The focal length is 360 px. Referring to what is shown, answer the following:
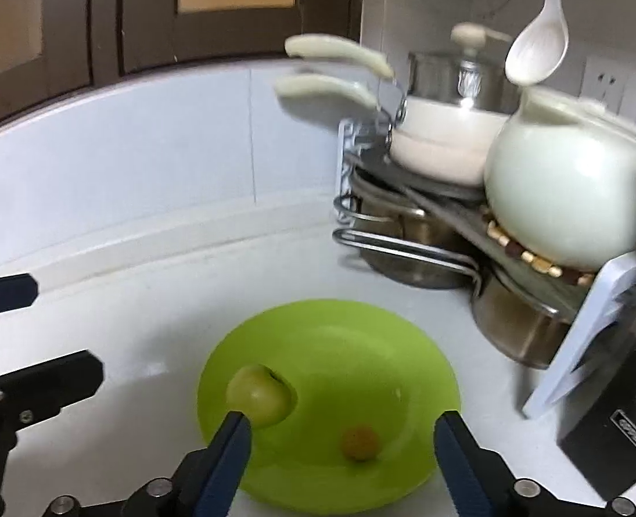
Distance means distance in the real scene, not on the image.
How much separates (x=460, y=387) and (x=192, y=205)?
0.411 meters

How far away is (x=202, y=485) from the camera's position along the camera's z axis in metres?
0.071

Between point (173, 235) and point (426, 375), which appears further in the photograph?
point (173, 235)

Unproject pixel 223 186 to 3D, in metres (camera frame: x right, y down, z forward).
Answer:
(-0.133, -0.104, 0.488)

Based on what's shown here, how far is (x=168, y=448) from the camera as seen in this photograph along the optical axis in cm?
24.2

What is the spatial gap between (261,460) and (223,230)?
13.59 inches

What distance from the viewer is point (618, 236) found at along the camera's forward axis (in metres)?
0.187

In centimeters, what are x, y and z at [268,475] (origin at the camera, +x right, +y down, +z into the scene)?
(-3.7, 14.9, 21.5)

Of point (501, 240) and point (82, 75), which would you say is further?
point (82, 75)

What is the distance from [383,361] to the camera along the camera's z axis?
1.048ft

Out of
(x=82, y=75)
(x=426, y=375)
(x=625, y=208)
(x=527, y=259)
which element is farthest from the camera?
(x=82, y=75)

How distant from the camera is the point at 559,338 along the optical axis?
28.2 centimetres

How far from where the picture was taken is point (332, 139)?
509mm

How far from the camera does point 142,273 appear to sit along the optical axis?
45.2 centimetres

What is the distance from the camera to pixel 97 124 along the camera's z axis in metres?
0.373

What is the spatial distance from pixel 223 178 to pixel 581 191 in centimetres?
42.6

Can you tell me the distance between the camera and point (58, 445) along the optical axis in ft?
0.752

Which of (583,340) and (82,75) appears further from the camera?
(82,75)

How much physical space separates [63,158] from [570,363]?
58.2 centimetres

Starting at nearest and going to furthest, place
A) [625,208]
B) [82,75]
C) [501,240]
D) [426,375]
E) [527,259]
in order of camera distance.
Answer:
[625,208] → [527,259] → [501,240] → [426,375] → [82,75]

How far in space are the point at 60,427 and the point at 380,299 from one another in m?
0.373

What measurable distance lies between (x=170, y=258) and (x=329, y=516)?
1.316 feet

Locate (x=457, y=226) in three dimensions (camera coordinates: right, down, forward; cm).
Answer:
(12.4, -3.1, 30.6)
